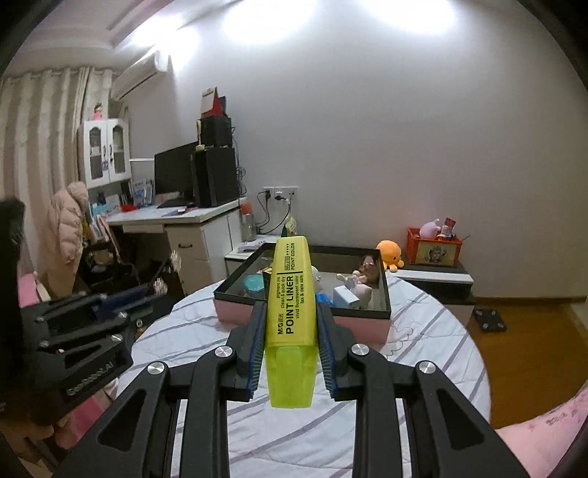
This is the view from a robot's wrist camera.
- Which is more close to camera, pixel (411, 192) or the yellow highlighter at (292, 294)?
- the yellow highlighter at (292, 294)
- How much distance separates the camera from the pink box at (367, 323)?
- ~29.3cm
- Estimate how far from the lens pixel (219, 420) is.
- ~4.8cm
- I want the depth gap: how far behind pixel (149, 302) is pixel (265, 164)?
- ~132.0cm
